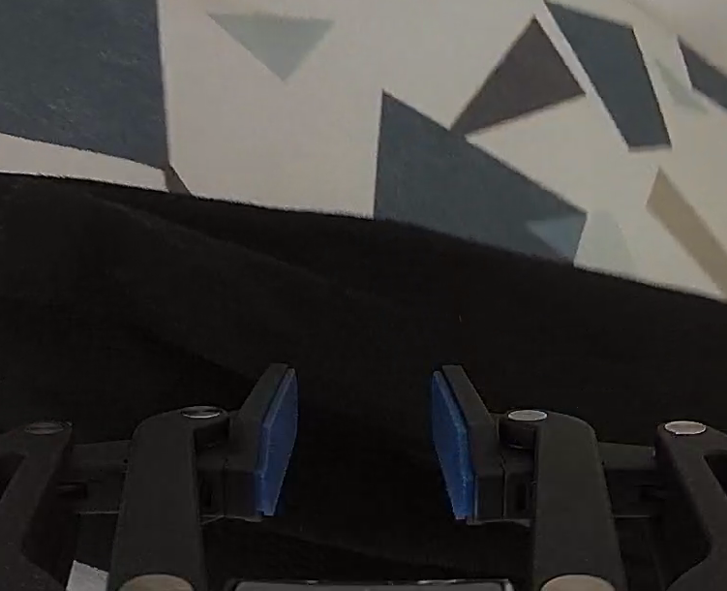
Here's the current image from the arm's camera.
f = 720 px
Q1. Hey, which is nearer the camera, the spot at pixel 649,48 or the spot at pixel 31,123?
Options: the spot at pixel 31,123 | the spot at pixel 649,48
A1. the spot at pixel 31,123

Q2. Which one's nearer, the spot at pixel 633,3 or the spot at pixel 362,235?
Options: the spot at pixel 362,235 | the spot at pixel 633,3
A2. the spot at pixel 362,235

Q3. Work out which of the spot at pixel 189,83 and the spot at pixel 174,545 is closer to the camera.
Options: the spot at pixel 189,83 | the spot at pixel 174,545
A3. the spot at pixel 174,545

